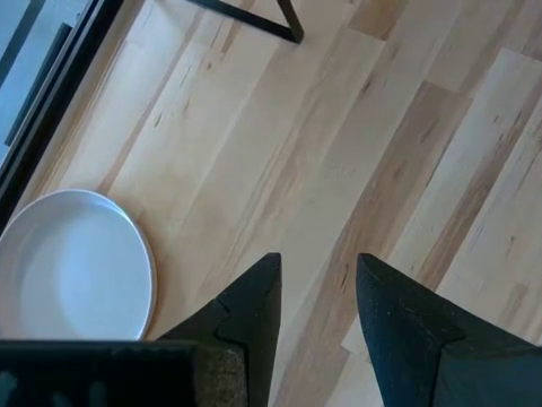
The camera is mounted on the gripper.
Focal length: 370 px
gripper has to go left to reach the round white plate at (x=70, y=277)? Return a boolean. -> True
Looking down the gripper's axis, how far ahead of the tips is the round white plate at (x=70, y=277)? Report lengths in centimeters. -> About 22.0 centimetres.
